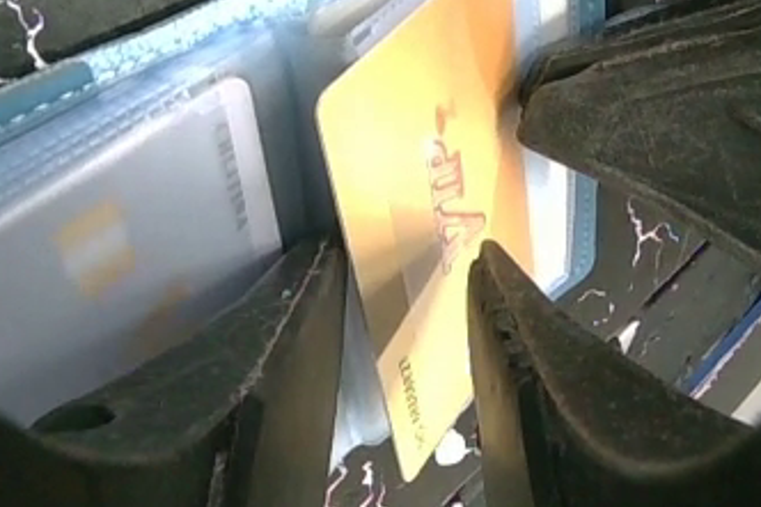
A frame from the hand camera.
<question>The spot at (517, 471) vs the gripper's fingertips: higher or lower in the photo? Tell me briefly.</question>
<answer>The spot at (517, 471) is lower in the photo.</answer>
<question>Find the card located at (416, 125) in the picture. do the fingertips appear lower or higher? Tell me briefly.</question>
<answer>In the picture, the fingertips appear lower than the card located at (416, 125).</answer>
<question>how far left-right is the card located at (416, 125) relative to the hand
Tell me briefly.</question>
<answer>Something like 0.2 centimeters to the right.</answer>
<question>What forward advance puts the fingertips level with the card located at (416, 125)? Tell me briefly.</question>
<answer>About 1.2 centimeters, forward only.</answer>
